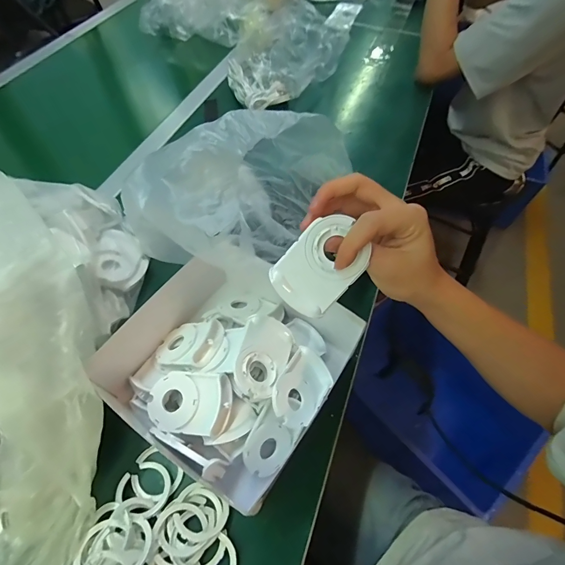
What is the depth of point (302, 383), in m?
0.353
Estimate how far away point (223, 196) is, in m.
0.333
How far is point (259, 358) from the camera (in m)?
0.349
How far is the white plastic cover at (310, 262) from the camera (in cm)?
28.2
